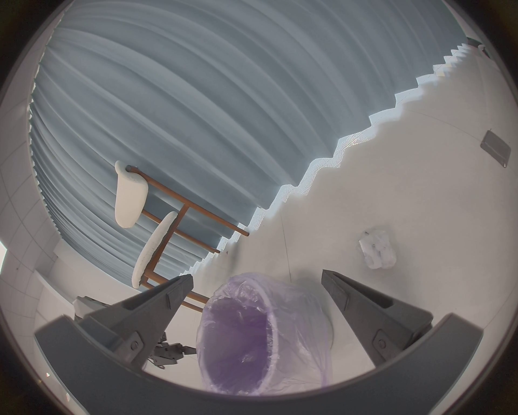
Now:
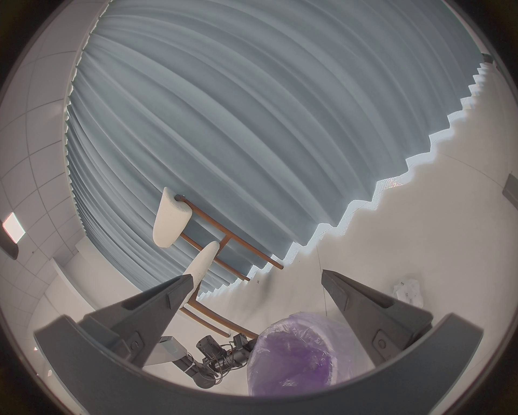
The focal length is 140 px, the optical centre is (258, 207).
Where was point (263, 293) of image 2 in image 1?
[231, 263]
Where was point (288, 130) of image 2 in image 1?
[239, 87]
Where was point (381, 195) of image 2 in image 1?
[343, 152]
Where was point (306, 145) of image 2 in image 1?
[259, 101]
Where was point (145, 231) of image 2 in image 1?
[110, 216]
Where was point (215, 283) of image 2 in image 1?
[187, 260]
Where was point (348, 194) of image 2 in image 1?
[308, 152]
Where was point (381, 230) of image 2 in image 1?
[343, 185]
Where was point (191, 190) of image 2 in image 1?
[146, 162]
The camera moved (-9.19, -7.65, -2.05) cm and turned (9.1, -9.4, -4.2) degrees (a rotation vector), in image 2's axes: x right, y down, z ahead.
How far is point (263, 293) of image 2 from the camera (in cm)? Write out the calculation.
Same point in image 1: (231, 263)
Lens distortion: too large to triangulate
Depth by eye ~ 78.3 cm
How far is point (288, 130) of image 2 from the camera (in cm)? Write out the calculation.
Same point in image 1: (239, 87)
Lens distortion: too large to triangulate
Depth by eye ~ 54.3 cm
